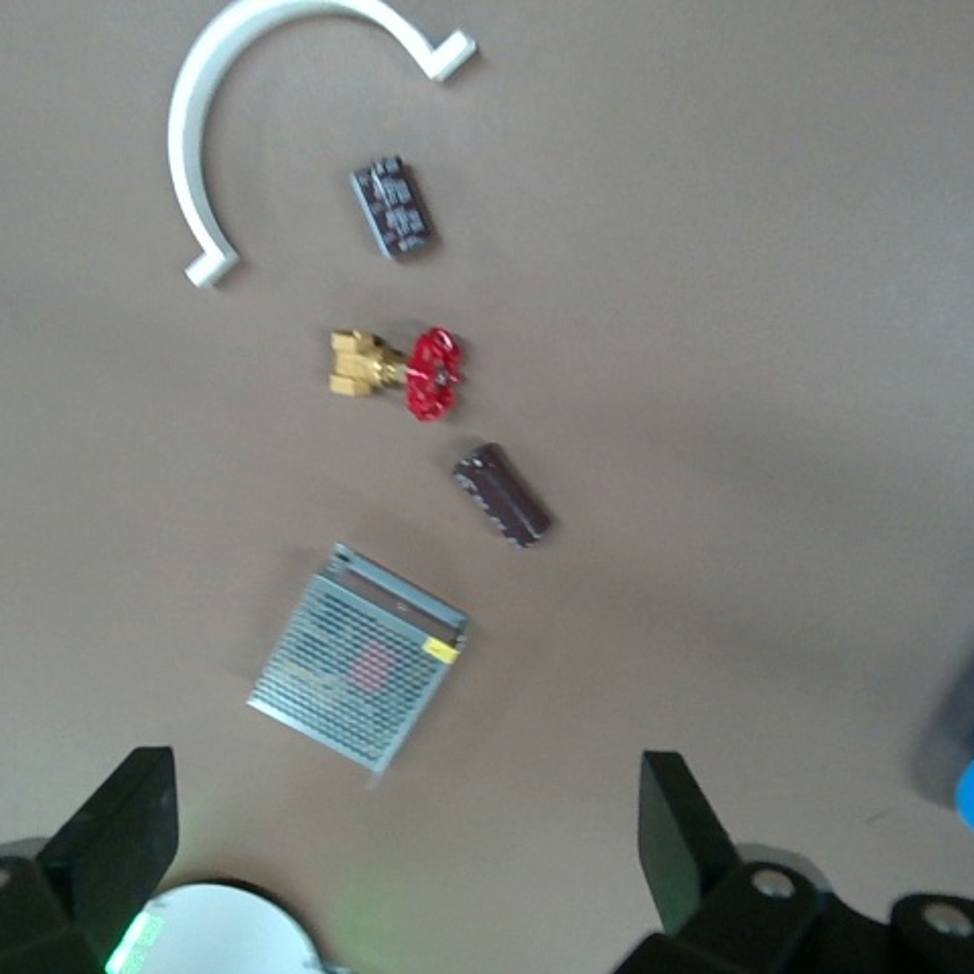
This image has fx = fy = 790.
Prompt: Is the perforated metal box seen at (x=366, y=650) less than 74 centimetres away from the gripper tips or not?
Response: yep

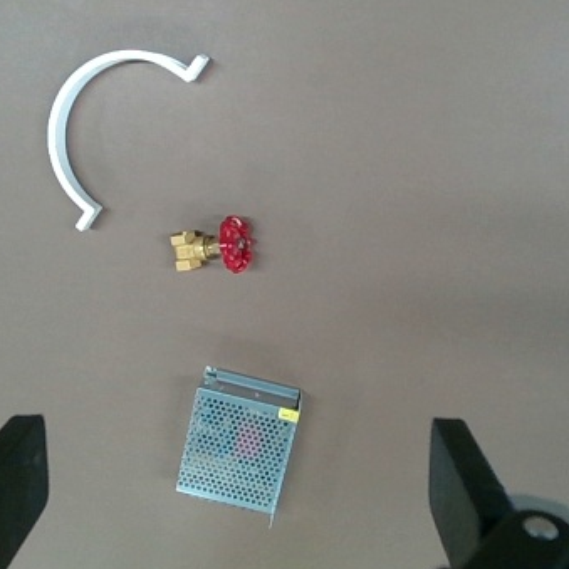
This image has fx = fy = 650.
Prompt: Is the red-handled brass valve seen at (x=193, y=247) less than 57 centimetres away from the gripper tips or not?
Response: yep

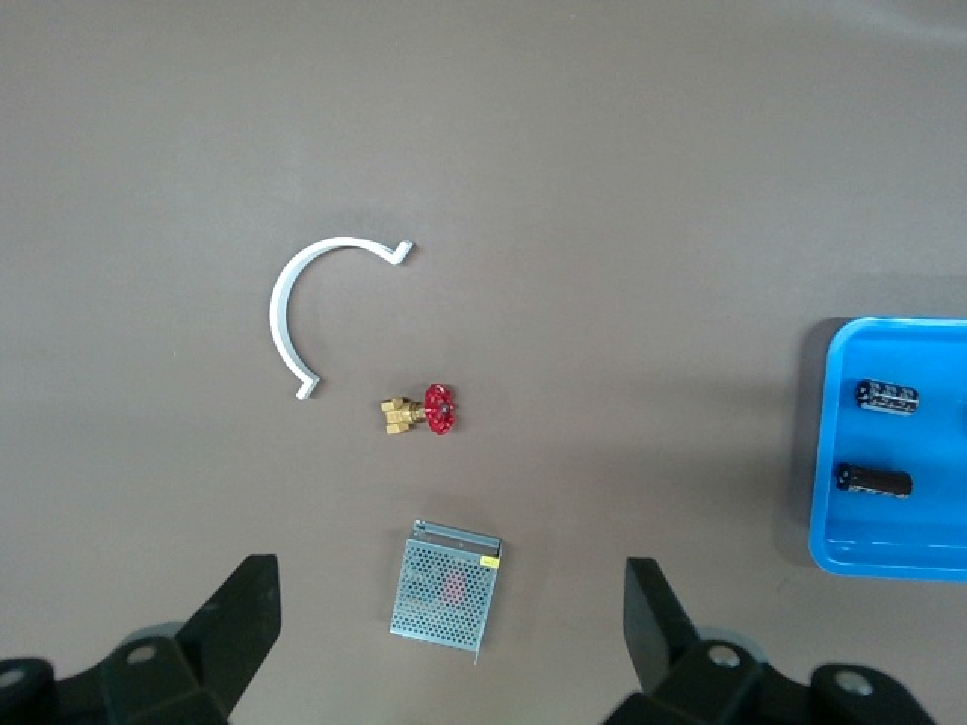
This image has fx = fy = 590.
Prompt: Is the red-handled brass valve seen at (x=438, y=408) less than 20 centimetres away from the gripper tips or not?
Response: nope

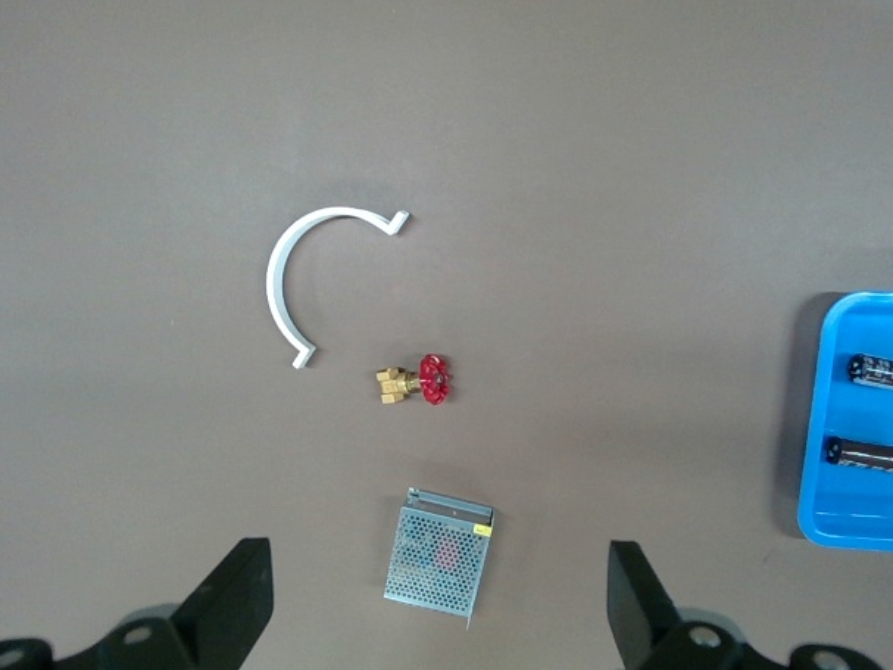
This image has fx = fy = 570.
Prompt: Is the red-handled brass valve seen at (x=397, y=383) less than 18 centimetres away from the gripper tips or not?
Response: nope

